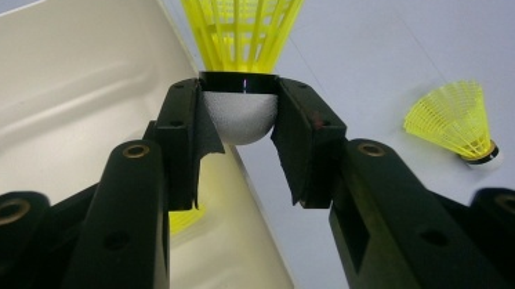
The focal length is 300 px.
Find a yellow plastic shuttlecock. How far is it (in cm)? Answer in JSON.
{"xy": [446, 119], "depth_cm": 27.8}
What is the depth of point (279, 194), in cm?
26.0
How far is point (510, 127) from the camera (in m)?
0.291
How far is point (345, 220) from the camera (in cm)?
7.7
